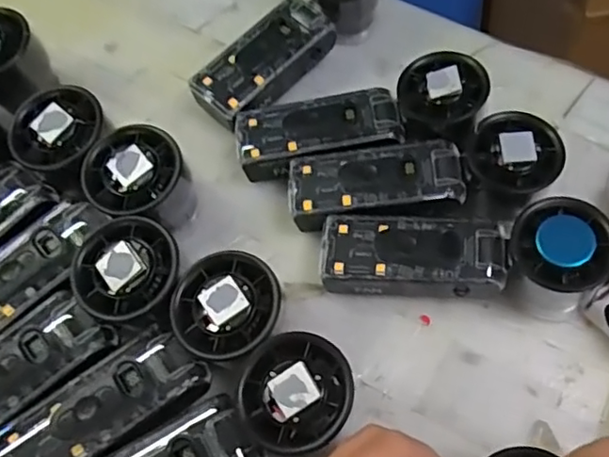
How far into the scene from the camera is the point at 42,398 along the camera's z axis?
33.6 centimetres

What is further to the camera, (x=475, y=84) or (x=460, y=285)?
(x=475, y=84)

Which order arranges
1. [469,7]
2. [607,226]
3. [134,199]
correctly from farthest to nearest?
[469,7], [134,199], [607,226]

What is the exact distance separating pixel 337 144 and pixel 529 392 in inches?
7.77

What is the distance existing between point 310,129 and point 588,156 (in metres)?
0.20

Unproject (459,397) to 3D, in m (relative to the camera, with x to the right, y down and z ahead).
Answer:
(0.091, 0.098, 0.336)

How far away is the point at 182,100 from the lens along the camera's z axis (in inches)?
18.17

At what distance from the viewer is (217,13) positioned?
513 mm

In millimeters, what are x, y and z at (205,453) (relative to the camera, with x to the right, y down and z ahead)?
(-49, 114, 307)

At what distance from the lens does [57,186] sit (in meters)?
0.41

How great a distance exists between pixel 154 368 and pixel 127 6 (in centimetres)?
32.6

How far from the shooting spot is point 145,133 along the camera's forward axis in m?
0.38

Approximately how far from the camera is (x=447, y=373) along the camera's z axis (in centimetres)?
34.5

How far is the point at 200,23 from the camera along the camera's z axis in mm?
507

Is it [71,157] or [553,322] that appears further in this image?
[71,157]

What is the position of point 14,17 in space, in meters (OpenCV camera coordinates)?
(-0.192, -0.141, 0.440)

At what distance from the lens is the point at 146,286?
1.111ft

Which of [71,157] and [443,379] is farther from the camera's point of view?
[71,157]

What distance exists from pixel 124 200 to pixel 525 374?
0.841ft

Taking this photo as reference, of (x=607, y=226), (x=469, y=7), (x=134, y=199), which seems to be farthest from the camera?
(x=469, y=7)

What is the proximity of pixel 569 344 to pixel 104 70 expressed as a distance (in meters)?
0.39

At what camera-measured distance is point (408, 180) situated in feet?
1.22

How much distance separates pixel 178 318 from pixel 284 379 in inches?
2.77
